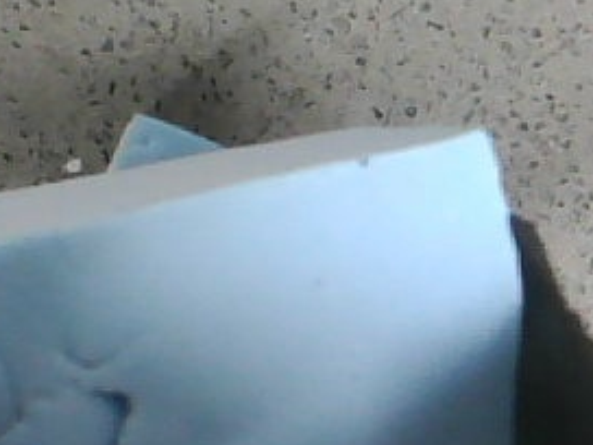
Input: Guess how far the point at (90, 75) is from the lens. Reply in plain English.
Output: It's 219 millimetres away.
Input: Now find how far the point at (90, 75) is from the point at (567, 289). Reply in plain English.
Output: ~114 millimetres
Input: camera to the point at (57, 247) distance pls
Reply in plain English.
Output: 98 millimetres or so.
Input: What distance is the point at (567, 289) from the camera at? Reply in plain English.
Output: Looks like 242 millimetres.
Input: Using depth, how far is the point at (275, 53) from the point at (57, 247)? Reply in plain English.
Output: It comes to 135 millimetres.
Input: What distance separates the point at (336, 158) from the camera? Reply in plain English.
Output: Maybe 107 millimetres.
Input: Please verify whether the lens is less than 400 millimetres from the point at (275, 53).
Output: yes
